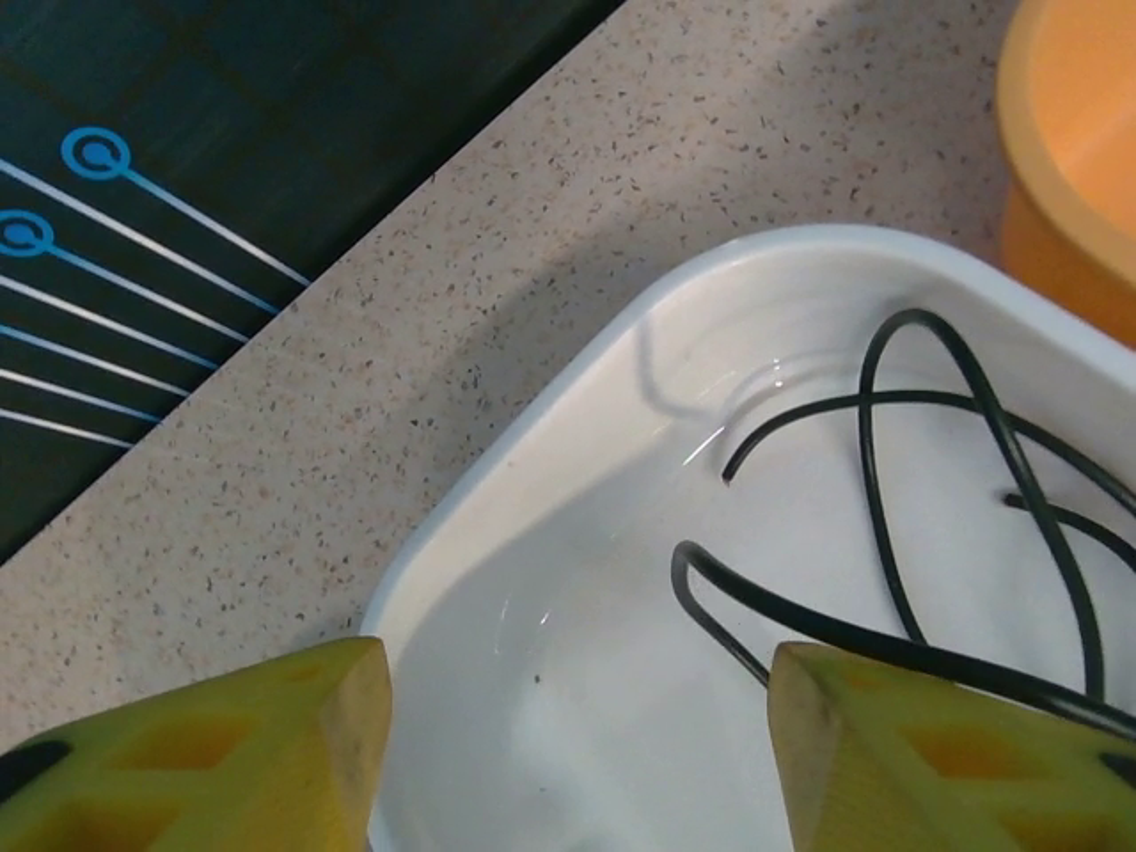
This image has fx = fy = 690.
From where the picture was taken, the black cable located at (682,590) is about 7.3 inches away.
